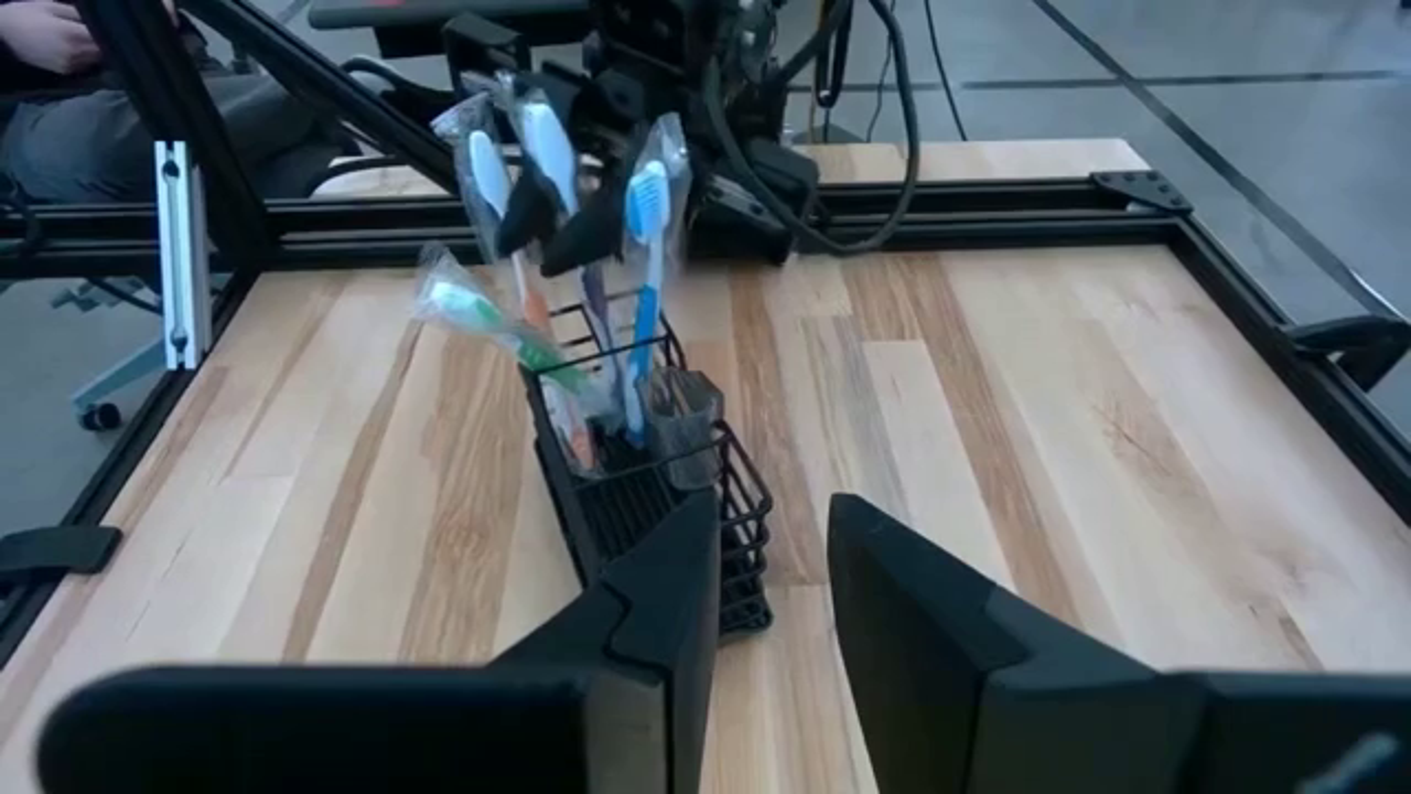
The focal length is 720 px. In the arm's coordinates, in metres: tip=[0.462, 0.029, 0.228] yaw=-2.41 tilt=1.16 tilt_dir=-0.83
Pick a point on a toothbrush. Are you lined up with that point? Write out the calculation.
Toothbrush: at (649, 188)
Going straight down, the gripper lands: below the picture
Gap right in the picture ≈ -0.035 m
Gap up in the picture ≈ 0.196 m
Picture right, in the arm's axes = (cos(yaw), sin(yaw)) = (cos(-2.41), sin(-2.41)) = (-0.744, -0.668)
Picture up, in the arm's axes = (-sin(yaw), cos(yaw)) = (0.668, -0.744)
Move = gap right × picture right + gap up × picture up = -0.035 × (-0.744, -0.668) + 0.196 × (0.668, -0.744) = (0.157, -0.122) m
New position = tip + move = (0.462, 0.029) + (0.157, -0.122) = (0.619, -0.093) m
Distance to move = √(0.157² + (-0.122)²) = 0.199 m
Lined up (within 0.02 m)? 0.199 ≥ 0.02, so no
